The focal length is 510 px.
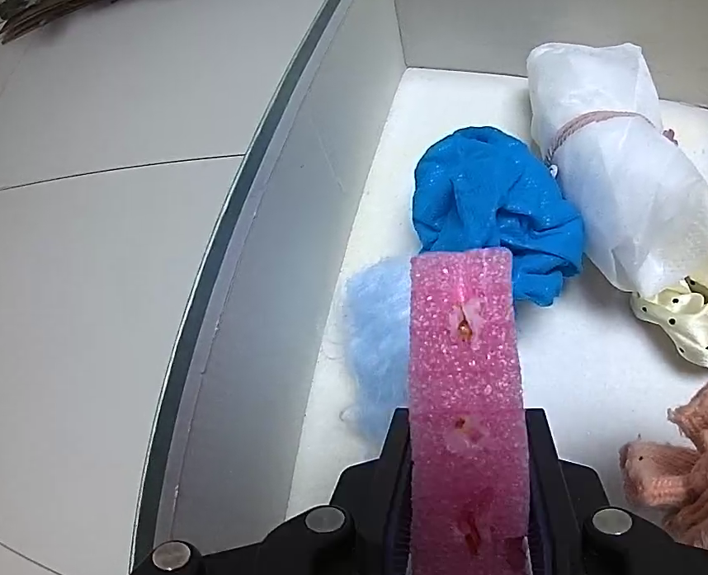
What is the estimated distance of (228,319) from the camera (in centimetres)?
12.5

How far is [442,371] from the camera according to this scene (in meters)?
0.083

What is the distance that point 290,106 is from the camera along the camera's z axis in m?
0.144

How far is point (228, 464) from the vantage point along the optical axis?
13.0 centimetres

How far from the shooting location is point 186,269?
2.473 feet

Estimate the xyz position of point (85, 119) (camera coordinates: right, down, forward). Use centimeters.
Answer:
(-62.2, -36.4, 98.6)

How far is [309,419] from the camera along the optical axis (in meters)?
0.194

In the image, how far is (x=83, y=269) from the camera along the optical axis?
0.815 meters

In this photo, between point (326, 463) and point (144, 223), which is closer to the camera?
point (326, 463)

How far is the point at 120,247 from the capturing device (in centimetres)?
80.9

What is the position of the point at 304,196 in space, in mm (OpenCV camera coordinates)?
(-17, -29, 165)

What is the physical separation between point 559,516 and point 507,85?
0.220 meters

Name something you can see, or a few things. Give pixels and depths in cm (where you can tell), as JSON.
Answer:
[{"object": "grey open box", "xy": [268, 159], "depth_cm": 13.8}, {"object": "white tiled floor", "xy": [12, 225]}, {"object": "pink foam strip", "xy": [466, 390], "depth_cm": 8.2}, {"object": "blue cloth", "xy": [489, 217], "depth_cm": 14.3}]

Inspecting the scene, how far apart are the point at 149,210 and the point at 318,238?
0.732m

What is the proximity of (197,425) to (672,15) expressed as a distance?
0.768ft

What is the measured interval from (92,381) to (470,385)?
0.795 meters

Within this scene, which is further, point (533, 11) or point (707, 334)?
point (533, 11)
